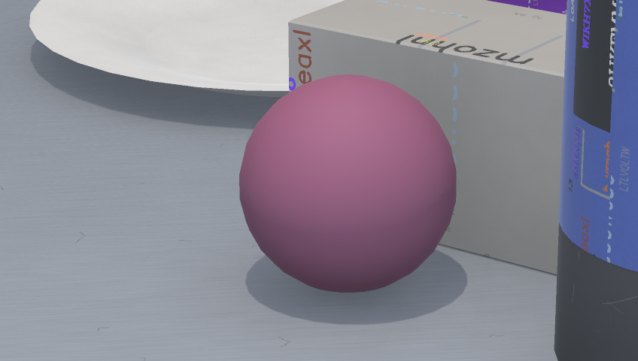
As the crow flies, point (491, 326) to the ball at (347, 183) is 0.062 metres.
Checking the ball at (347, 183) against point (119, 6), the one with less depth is the ball at (347, 183).
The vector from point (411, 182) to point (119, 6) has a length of 0.337 metres.
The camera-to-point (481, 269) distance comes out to 0.634 metres.
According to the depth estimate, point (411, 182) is 0.584 metres from the camera.
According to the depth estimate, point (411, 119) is 0.592 metres from the camera.
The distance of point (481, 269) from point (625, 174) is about 0.118 metres.
